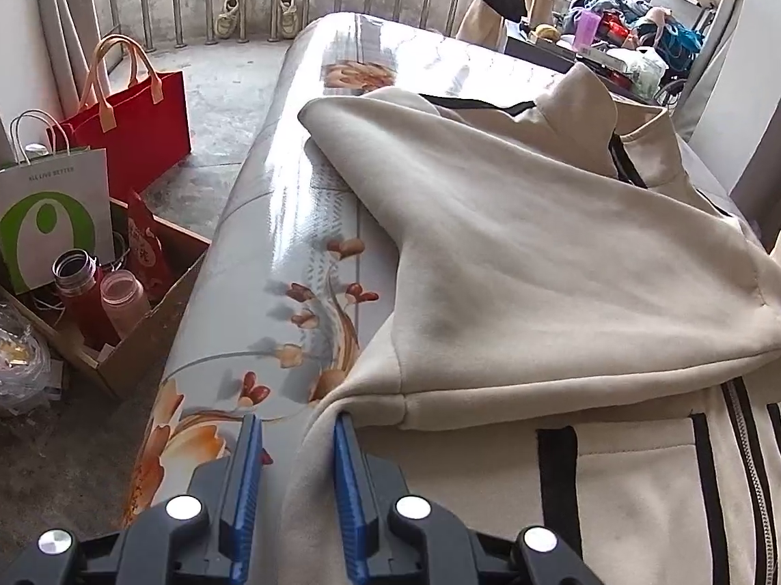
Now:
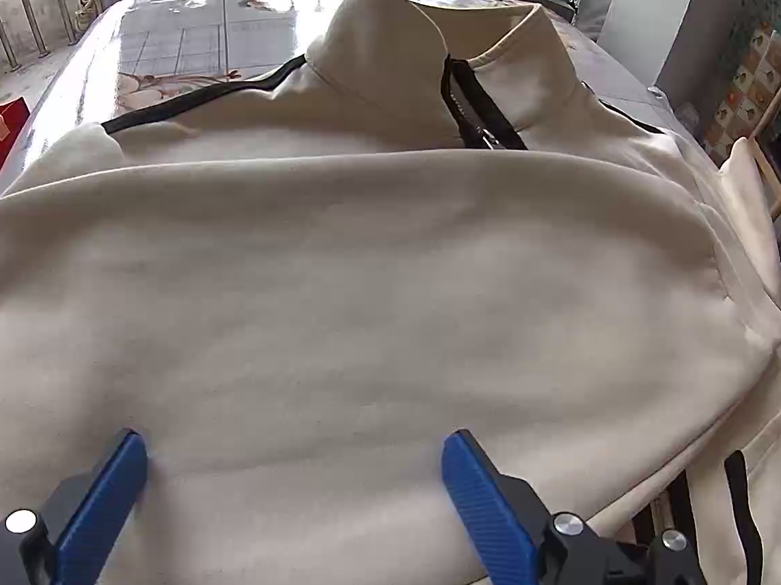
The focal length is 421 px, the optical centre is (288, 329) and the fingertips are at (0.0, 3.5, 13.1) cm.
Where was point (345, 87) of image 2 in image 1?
[560, 128]
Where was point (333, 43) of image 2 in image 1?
[557, 99]
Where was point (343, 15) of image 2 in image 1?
[566, 84]
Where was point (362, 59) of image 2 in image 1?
[575, 115]
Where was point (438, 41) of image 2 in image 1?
[614, 116]
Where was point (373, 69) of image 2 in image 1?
[581, 122]
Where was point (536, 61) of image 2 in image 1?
[660, 146]
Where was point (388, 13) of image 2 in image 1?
[593, 92]
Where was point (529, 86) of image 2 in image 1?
[655, 161]
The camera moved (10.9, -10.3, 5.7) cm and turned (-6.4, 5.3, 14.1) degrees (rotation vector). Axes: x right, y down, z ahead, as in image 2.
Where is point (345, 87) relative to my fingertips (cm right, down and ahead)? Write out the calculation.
In image 1: (560, 128)
Lens distortion: too large to triangulate
Depth ≈ 18.1 cm
Right of the camera ≈ 2.8 cm
Down from the camera ≈ -11.9 cm
From the fingertips = (right, down, depth) − fingertips = (2.8, -11.9, 18.1) − (0.0, 3.5, 13.1) = (2.8, -15.4, 5.0) cm
Between the fingers? no
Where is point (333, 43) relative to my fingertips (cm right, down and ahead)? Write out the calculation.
In image 1: (557, 99)
Lens distortion: too large to triangulate
Depth ≈ 17.2 cm
Right of the camera ≈ 2.2 cm
Down from the camera ≈ -14.1 cm
From the fingertips = (right, down, depth) − fingertips = (2.2, -14.1, 17.2) − (0.0, 3.5, 13.1) = (2.2, -17.6, 4.1) cm
Between the fingers? no
